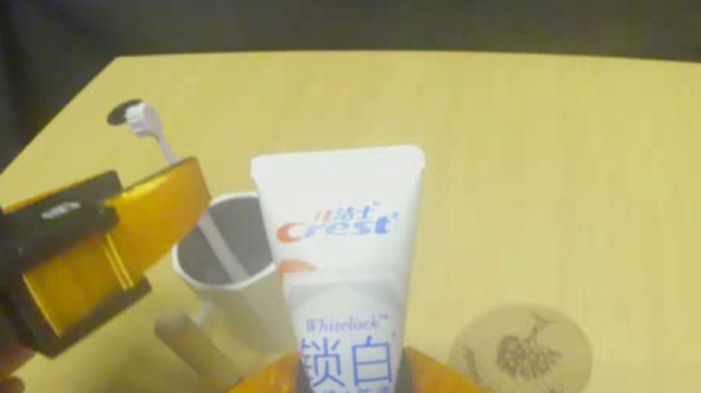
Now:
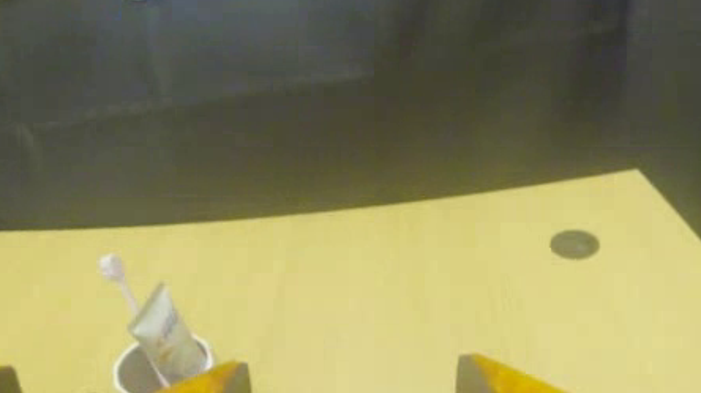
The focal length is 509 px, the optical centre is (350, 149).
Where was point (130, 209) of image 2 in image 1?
[333, 34]
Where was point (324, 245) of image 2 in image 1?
[610, 101]
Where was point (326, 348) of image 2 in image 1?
[649, 231]
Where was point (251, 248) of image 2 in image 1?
[519, 93]
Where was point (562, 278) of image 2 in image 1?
out of view
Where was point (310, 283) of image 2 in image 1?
[608, 146]
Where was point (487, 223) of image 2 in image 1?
out of view
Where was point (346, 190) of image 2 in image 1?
[619, 39]
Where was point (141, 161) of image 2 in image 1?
out of view
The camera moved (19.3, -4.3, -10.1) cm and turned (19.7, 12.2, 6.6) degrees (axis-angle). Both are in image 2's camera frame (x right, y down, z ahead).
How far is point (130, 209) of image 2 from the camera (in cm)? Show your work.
In image 1: (333, 34)
Lens distortion: too large to triangulate
Depth by eye ≈ 80.7 cm
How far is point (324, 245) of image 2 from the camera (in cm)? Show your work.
In image 1: (610, 101)
Lens distortion: too large to triangulate
Depth by eye ≈ 61.0 cm
